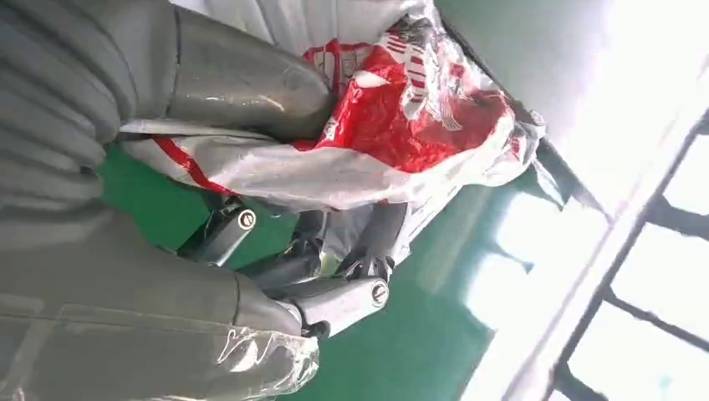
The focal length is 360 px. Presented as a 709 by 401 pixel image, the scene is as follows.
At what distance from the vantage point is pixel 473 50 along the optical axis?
0.268m

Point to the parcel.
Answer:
(402, 142)
